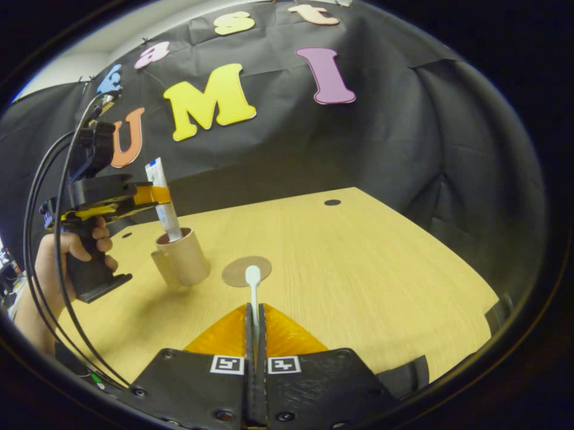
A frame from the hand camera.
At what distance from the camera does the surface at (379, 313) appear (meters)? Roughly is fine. That's 0.18 meters.
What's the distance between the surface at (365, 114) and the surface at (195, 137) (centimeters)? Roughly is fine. That's roughly 63 centimeters.
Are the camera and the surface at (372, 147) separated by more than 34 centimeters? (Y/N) Y
